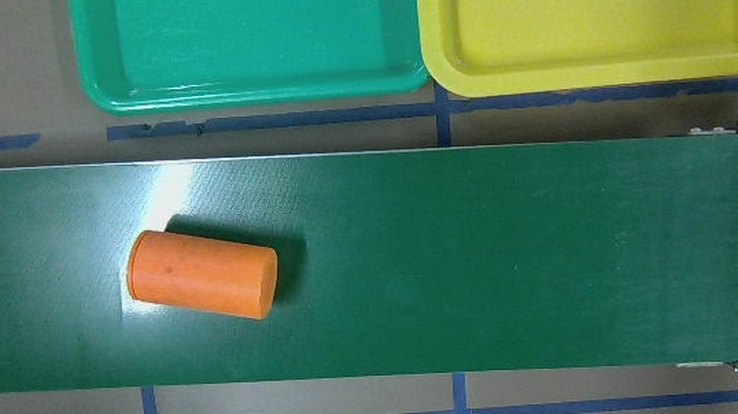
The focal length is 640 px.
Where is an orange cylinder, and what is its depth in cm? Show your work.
Pixel: (174, 270)
Edges: (129, 262), (274, 285)
Size in pixels = sqrt((274 - 129)**2 + (285 - 262)**2) = 147 px
Actual size ~ 9.0 cm
Depth = focal length * actual size / size in pixels = 640 * 9.0 / 147 = 39.2 cm
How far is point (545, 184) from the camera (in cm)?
40.8
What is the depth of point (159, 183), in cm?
41.2
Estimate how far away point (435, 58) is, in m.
0.43
